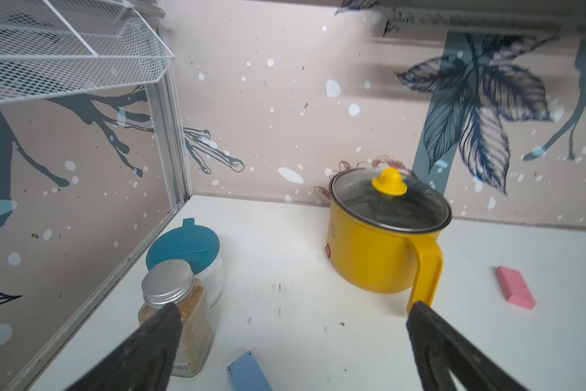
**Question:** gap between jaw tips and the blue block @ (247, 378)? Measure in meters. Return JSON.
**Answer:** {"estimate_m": 0.201}

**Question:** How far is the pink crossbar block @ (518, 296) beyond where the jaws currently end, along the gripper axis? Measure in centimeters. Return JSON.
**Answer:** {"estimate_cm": 16.6}

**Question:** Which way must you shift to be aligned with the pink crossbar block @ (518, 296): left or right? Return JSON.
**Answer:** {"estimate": "right"}

